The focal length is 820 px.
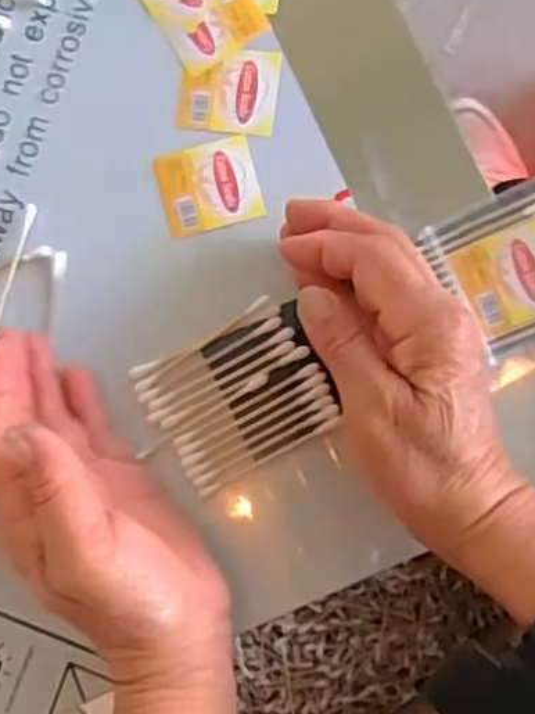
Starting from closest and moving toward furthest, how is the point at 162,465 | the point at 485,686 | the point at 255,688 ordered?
the point at 485,686 < the point at 162,465 < the point at 255,688

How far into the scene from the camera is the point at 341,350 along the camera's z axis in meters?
0.307

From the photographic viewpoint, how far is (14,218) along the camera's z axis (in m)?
0.387

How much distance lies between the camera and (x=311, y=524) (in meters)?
0.365

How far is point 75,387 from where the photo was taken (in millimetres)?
364

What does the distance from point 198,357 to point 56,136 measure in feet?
0.410

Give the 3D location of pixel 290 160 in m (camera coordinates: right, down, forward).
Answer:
(0.010, -0.090, 0.381)

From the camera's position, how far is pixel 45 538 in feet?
0.964

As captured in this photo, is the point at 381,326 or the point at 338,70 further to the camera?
the point at 338,70

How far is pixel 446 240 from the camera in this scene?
0.365m

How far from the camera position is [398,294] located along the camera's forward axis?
0.998 ft

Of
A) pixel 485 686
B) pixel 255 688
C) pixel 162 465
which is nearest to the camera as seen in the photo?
pixel 485 686

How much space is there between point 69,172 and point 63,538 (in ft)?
0.593

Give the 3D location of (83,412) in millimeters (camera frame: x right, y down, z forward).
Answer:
(-81, 25, 361)

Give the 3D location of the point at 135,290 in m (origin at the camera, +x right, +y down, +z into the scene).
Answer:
(-0.061, -0.031, 0.378)

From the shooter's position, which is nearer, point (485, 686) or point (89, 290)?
point (485, 686)

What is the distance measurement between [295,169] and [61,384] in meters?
0.144

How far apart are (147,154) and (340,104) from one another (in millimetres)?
91

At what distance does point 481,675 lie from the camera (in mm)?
303

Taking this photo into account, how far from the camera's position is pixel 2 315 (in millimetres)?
377

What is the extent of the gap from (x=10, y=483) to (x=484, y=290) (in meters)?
0.213

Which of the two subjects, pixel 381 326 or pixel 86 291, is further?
pixel 86 291

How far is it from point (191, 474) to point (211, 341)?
0.199 ft
